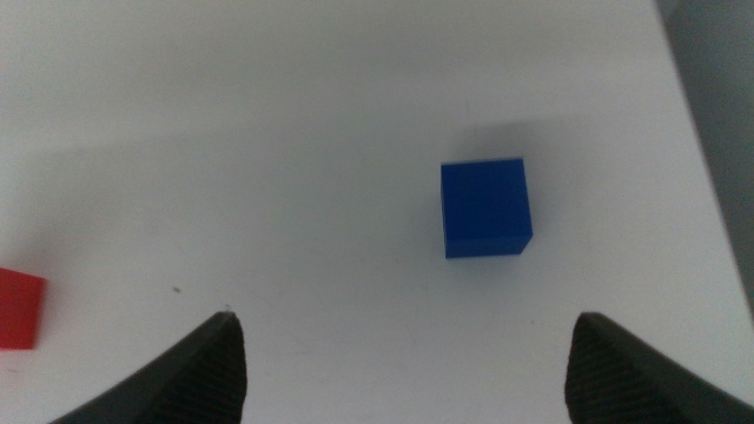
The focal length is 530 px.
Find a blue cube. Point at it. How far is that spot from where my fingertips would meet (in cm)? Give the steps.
Where the fingertips would meet: at (402, 358), depth ≈ 11.9 cm
Blue cube: at (485, 198), depth ≈ 30.7 cm
Forward = object depth − fingertip depth = 30.7 − 11.9 = 18.8 cm
Right of the fingertips ≈ 6.0 cm
Down from the fingertips ≈ -4.1 cm
Total distance = √(forward² + right² + down²) = √(18.8² + 6.0² + (-4.1)²) = 20.2 cm
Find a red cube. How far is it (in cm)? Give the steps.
Location: (21, 286)
Edge pixels: (22, 273), (22, 348)
Apparent size = 348 − 273 = 75 px
Actual size ≈ 5.0 cm
Depth = focal length × actual size / apparent size = 530 × 5.0 / 75 = 35.3 cm
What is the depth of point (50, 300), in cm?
37.9
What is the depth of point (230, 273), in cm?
36.9
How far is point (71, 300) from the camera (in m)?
0.38
